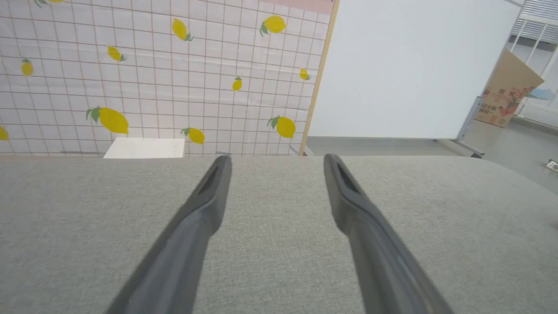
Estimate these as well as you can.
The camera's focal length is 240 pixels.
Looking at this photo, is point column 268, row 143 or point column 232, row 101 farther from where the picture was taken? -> Point column 268, row 143.
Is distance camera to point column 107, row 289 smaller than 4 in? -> No.
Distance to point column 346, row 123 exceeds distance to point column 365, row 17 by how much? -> About 10.2 in.
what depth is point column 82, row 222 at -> About 8.4 in.
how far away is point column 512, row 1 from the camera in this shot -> About 45.3 in.
